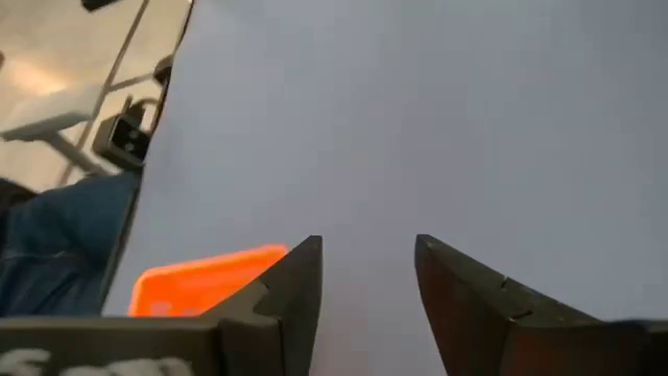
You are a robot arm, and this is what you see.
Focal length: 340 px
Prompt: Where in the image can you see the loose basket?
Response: (x=199, y=276)

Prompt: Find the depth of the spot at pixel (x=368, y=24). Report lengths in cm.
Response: 37.1cm.

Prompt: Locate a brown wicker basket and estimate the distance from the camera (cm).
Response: There isn't a brown wicker basket in this view.

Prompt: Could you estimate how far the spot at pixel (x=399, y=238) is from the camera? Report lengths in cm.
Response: 24.5cm.

